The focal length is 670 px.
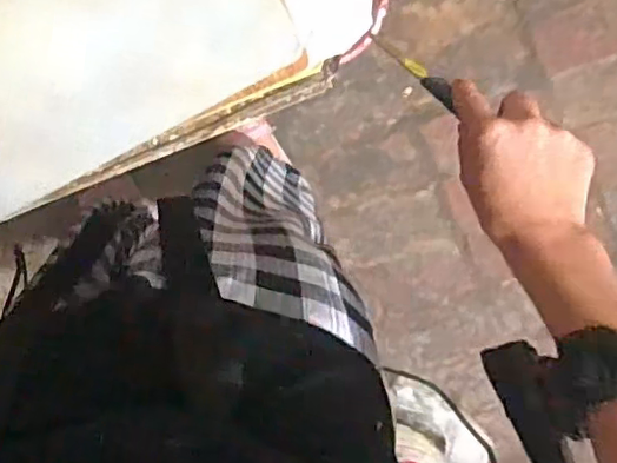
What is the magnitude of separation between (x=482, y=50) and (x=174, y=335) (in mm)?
1009

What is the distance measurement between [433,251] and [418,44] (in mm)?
387

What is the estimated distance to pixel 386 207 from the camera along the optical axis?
133.8 cm

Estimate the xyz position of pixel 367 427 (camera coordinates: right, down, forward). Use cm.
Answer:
(2.5, 9.8, 39.6)

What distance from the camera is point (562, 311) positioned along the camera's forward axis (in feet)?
1.449

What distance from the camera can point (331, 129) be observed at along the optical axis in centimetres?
123.0

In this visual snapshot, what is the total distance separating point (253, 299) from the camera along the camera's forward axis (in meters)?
0.436

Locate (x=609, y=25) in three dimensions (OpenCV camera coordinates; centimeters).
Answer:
(49.1, -35.9, 123.6)

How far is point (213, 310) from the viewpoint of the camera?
1.286 ft

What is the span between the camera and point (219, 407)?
0.369 metres

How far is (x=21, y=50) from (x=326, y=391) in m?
0.253

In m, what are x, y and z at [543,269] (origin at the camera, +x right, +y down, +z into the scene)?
(0.131, 0.016, 0.454)

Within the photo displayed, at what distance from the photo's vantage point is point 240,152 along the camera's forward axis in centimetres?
84.5

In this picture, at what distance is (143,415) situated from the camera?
357 millimetres

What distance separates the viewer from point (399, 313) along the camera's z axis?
1.362m
